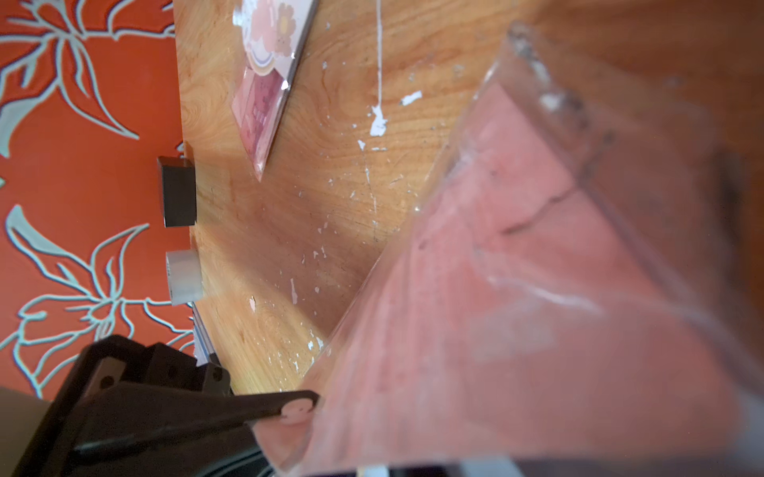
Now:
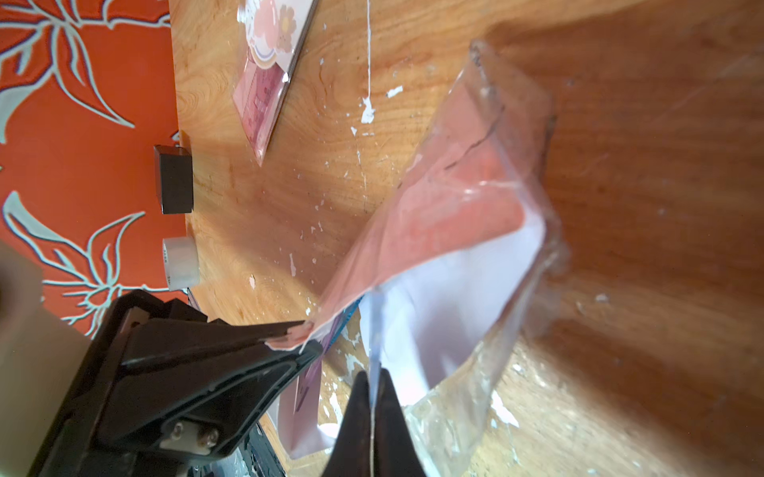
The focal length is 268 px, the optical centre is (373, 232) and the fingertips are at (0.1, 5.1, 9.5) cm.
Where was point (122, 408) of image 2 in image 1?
out of view
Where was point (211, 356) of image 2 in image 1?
[185, 441]
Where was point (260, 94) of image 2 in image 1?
[258, 103]
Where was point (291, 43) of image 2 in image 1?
[290, 46]
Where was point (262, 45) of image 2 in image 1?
[259, 49]
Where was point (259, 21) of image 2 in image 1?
[256, 23]
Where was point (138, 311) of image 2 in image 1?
[111, 362]
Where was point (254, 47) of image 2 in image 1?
[251, 52]
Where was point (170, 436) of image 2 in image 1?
out of view
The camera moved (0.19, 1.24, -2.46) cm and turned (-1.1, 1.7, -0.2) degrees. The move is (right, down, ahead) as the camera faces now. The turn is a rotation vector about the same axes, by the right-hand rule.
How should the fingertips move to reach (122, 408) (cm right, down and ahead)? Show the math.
Match in image 1: out of view, so can't triangulate
Depth ≈ 10.3 cm
Right of the camera ≈ -9.7 cm
Down from the camera ≈ 6.4 cm
From the fingertips = (right, down, depth) − fingertips = (-9.7, 6.4, 10.3) − (0.1, 5.1, 9.5) = (-9.8, 1.3, 0.8) cm
Between the fingers? no
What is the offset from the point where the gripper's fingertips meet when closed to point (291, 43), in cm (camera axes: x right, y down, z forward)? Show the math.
Match in image 1: (290, 46)
Lens distortion: small
Corrected for the turn = (290, 46) rotated by (1.1, -1.7, 0.2) degrees = (281, 36)
Shift in x = 281 − 291 = -10 px
Pixels from centre = 281 − 373 = -92 px
Depth = (focal length × move right − pixels from centre × move ahead) / shift = (268 × 0.19 − (-92) × (-2.46)) / (-10) = (50.92 − 226.32) / (-10) = -175.4 / (-10) = 17.5 cm
Right of the camera ≈ -5.4 cm
Down from the camera ≈ -11.5 cm
From the fingertips = (right, down, depth) − fingertips = (-5.4, -11.5, 17.5) − (0.1, 5.1, 9.5) = (-5.5, -16.6, 8.0) cm
Between the fingers? no
